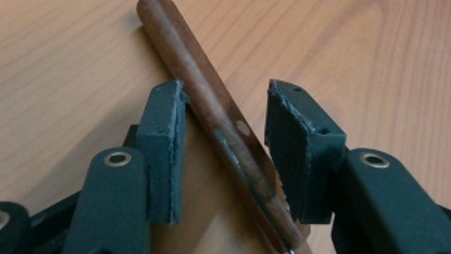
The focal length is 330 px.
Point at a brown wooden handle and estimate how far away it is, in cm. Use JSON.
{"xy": [235, 142], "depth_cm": 9.3}
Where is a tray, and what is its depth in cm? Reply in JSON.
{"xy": [345, 0], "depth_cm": 18.4}
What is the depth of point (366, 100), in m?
0.152
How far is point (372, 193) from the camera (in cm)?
5.8
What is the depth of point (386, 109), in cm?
15.3
